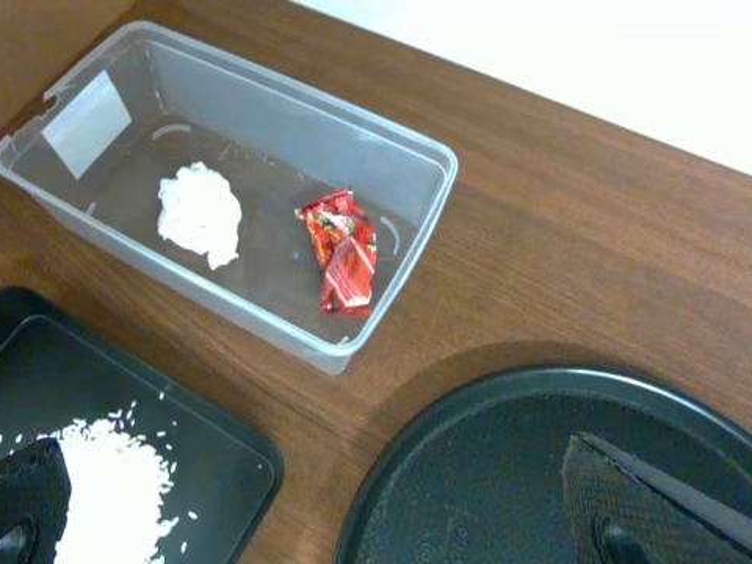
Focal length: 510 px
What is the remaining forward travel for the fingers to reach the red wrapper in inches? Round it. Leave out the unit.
13
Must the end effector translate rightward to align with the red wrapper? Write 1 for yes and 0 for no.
1
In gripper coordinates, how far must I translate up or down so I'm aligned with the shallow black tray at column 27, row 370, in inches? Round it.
7 down
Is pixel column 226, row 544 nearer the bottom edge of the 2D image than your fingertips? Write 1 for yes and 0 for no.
1
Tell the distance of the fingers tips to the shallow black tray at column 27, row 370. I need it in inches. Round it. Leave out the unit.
15
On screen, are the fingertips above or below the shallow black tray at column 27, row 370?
below
